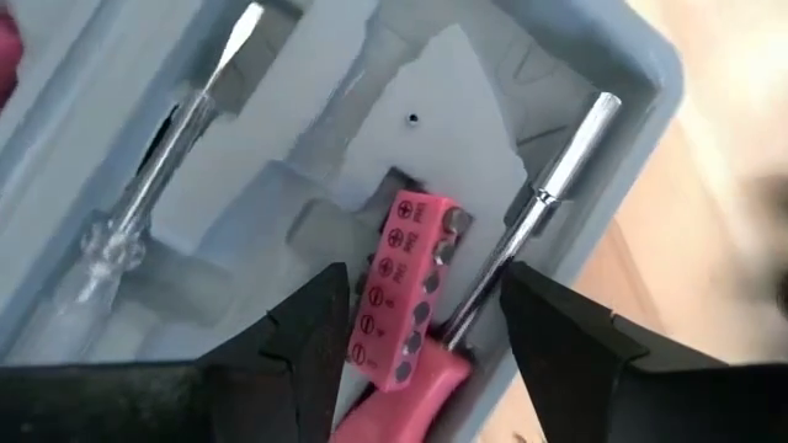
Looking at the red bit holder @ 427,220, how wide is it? 19 millimetres
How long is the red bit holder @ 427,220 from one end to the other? 50 millimetres
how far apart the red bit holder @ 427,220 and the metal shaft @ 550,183 38 millimetres
